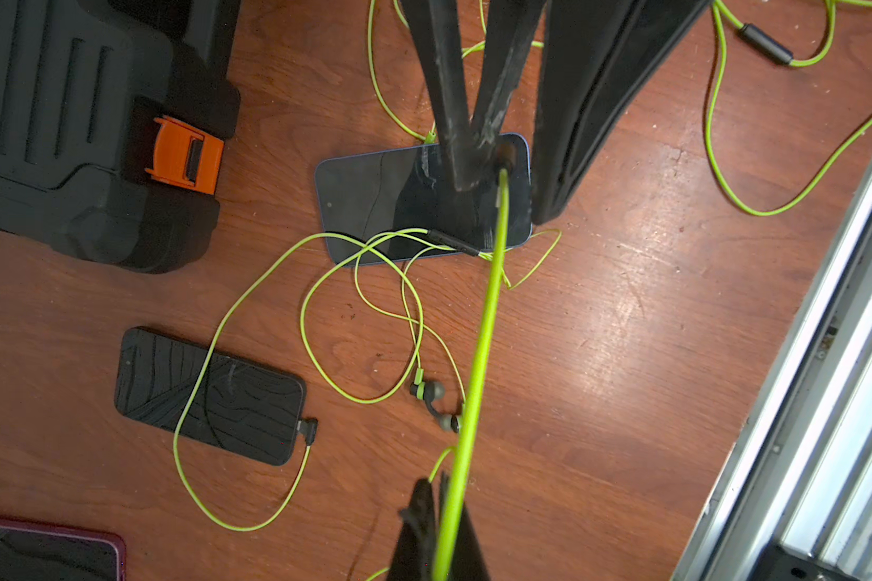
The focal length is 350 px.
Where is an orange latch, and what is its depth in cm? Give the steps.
Position in the image: (189, 152)
Endpoints: (154, 146), (219, 163)
Apparent size = sqrt((219 - 154)^2 + (163 - 146)^2) = 67 px
True size ≈ 4.0 cm
Depth = focal length * true size / apparent size = 350 * 4.0 / 67 = 20.9 cm
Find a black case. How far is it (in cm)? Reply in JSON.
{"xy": [80, 49], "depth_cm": 19.7}
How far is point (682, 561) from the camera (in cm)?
26.8
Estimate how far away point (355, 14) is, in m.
0.253
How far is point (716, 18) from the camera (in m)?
0.230
